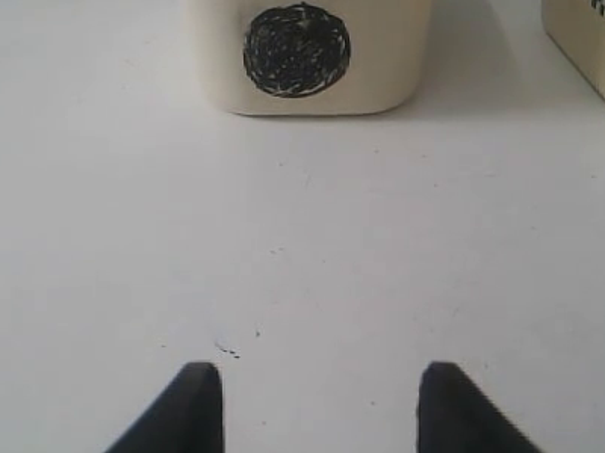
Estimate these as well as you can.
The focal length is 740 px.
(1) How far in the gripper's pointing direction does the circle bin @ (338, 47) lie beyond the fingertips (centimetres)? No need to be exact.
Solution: around 37 centimetres
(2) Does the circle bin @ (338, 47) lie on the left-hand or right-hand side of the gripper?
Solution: right
